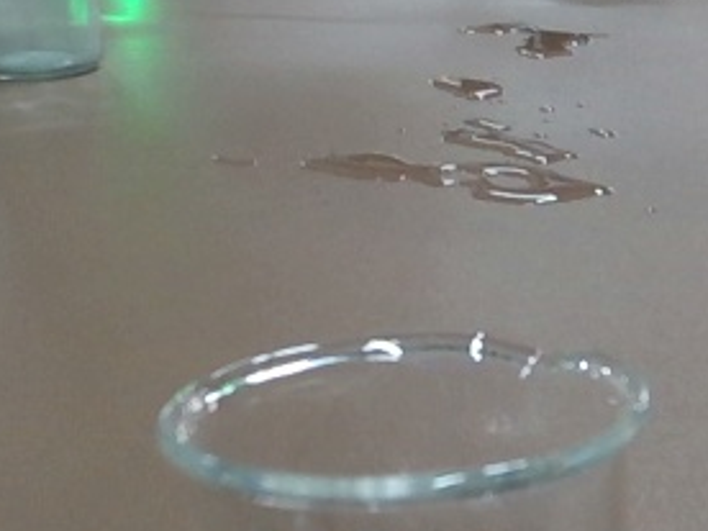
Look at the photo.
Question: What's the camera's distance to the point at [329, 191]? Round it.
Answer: Roughly 39 centimeters.

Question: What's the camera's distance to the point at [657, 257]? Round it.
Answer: Roughly 32 centimeters.

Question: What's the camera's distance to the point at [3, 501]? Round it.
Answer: Roughly 21 centimeters.

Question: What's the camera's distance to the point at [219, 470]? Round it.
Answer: Roughly 19 centimeters.

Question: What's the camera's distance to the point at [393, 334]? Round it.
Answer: Roughly 27 centimeters.

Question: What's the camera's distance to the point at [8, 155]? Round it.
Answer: Roughly 44 centimeters.

